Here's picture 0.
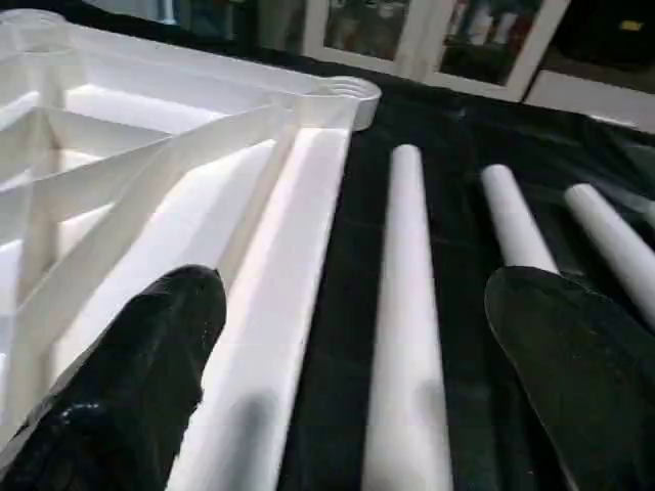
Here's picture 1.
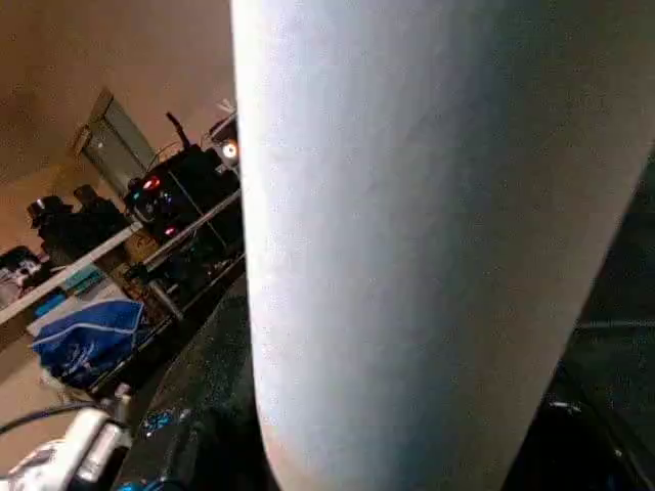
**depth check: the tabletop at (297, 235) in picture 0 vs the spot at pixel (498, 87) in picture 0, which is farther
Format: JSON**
{"estimate": "spot at pixel (498, 87) in picture 0"}

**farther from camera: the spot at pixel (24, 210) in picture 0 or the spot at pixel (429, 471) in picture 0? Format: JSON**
{"estimate": "spot at pixel (24, 210) in picture 0"}

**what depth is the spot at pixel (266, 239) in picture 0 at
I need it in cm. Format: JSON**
{"estimate_cm": 26.8}

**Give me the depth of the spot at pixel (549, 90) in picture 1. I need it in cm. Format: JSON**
{"estimate_cm": 3.8}

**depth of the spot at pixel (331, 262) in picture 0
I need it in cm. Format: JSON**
{"estimate_cm": 28.6}

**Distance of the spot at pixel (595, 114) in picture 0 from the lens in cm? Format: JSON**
{"estimate_cm": 136.1}

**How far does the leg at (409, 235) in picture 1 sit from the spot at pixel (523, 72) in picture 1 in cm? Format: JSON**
{"estimate_cm": 1.9}

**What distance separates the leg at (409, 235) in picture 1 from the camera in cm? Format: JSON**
{"estimate_cm": 4.5}

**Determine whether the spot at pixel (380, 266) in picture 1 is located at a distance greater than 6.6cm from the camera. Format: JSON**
{"estimate": false}

